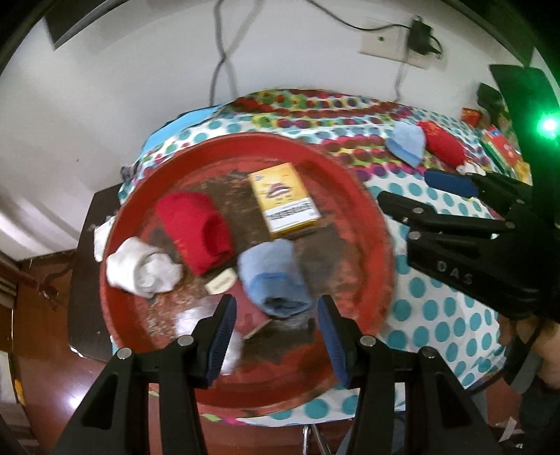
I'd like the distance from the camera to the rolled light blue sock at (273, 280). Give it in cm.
16.3
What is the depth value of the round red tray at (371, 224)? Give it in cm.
20.7
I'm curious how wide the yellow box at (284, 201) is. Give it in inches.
2.1
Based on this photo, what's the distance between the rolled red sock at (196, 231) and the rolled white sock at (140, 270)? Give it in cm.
7.5
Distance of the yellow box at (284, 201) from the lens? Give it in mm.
216
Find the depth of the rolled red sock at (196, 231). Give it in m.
0.178
